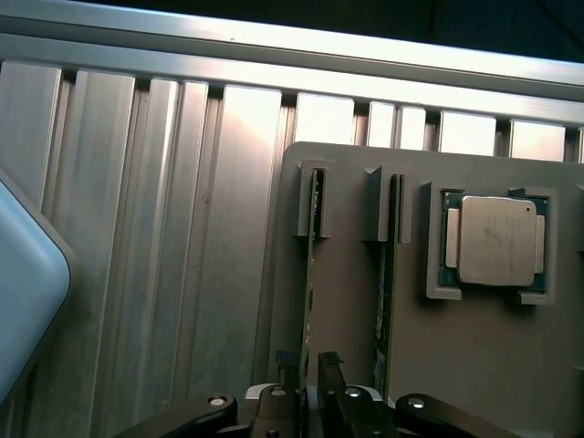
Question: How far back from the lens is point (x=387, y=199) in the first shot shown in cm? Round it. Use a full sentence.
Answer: The camera's distance to point (x=387, y=199) in the first shot shown comes out to 16 centimeters.

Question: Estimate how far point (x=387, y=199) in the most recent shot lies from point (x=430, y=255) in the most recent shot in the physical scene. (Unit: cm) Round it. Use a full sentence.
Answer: The vector from point (x=430, y=255) in the most recent shot to point (x=387, y=199) in the most recent shot has a length of 4 centimeters.

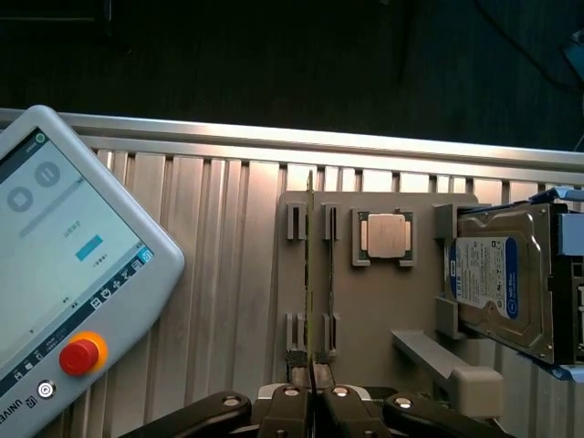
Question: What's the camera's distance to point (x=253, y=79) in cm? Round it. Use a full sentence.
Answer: The camera sees point (x=253, y=79) at a depth of 124 centimeters.

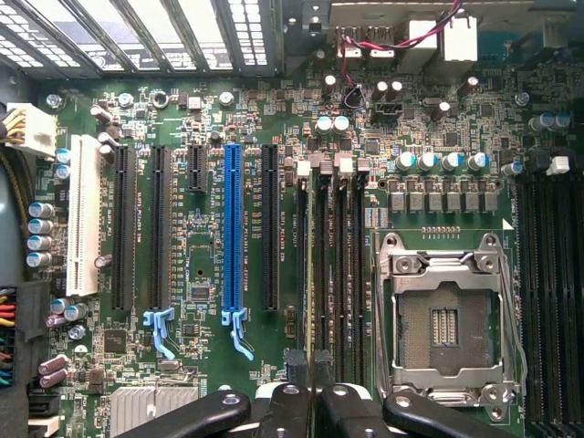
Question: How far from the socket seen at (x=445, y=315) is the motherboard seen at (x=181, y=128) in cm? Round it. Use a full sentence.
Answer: Going straight from the motherboard seen at (x=181, y=128) to the socket seen at (x=445, y=315) covers 18 centimeters.

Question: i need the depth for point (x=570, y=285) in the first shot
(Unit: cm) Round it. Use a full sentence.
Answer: The distance between the lens and point (x=570, y=285) in the first shot is 19 centimeters.

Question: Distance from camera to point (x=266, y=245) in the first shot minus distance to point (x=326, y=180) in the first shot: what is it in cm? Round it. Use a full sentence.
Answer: Compared with point (x=326, y=180) in the first shot, point (x=266, y=245) in the first shot is farther from the lens by 3 centimeters.

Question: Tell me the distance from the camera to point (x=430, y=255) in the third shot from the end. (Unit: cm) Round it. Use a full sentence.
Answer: In camera coordinates, point (x=430, y=255) in the third shot from the end has a depth of 17 centimeters.

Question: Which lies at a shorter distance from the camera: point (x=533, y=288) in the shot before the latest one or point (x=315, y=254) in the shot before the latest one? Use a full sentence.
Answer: Of point (x=533, y=288) in the shot before the latest one and point (x=315, y=254) in the shot before the latest one, the shallower in depth is point (x=533, y=288) in the shot before the latest one.

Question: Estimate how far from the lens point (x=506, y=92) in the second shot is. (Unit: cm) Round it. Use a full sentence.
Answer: As far as I can tell, point (x=506, y=92) in the second shot is 127 centimeters from the camera.

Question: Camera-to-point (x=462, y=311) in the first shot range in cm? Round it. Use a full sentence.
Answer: Looking through the camera, point (x=462, y=311) in the first shot is about 18 centimeters away.

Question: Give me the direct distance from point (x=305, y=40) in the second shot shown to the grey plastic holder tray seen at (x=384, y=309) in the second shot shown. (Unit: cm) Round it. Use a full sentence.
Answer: Measured in 3D, the distance from point (x=305, y=40) in the second shot shown to the grey plastic holder tray seen at (x=384, y=309) in the second shot shown is 116 centimeters.

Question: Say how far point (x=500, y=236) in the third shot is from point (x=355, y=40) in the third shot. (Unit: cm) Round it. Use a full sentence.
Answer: A straight line from point (x=500, y=236) in the third shot to point (x=355, y=40) in the third shot would be 14 centimeters long.

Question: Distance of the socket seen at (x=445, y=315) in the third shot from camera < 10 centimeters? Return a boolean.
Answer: False

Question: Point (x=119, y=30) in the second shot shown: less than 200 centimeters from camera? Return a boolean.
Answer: True

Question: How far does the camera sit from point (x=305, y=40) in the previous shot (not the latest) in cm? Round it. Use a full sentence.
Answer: The picture puts point (x=305, y=40) in the previous shot (not the latest) at a depth of 126 centimeters.

